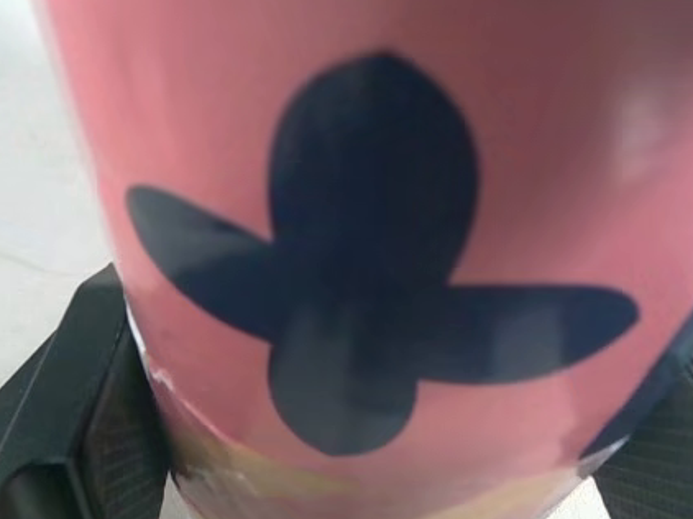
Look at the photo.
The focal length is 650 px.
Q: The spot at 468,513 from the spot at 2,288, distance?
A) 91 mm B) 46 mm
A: A
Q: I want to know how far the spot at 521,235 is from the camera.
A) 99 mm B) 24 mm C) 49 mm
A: C
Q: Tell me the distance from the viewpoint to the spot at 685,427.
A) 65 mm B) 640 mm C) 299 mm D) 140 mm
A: A
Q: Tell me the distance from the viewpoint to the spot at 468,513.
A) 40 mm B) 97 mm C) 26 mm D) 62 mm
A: D
